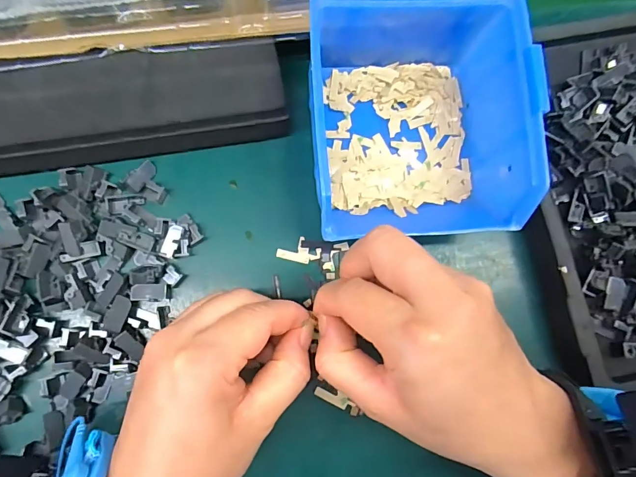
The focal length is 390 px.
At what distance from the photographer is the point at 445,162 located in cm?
27.5

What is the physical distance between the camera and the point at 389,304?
0.159 metres

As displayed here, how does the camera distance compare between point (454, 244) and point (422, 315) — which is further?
point (454, 244)

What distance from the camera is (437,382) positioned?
14.7cm

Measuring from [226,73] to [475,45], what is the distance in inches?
6.38

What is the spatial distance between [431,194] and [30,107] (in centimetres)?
25.3

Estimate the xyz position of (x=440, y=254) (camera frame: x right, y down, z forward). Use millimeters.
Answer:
(83, 12, 270)

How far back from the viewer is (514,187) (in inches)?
9.15

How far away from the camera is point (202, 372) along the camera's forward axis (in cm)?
14.8

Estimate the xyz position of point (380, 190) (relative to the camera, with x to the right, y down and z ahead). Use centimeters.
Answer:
(4.1, -3.1, 26.1)

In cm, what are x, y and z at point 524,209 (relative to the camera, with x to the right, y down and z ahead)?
(11.6, -1.5, 22.7)

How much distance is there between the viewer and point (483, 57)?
25.9cm

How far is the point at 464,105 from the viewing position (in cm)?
28.0

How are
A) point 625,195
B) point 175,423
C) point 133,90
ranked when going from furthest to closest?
point 625,195 > point 133,90 > point 175,423

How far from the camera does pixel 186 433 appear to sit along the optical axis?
0.144 metres

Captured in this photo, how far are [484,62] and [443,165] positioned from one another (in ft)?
0.219

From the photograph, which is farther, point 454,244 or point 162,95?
point 454,244

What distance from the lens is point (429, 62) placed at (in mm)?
283

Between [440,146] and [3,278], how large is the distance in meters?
0.289

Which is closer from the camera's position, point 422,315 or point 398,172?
point 422,315

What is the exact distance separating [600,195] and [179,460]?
11.08 inches

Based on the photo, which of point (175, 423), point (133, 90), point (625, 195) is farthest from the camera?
point (625, 195)

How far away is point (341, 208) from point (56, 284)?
0.606 ft
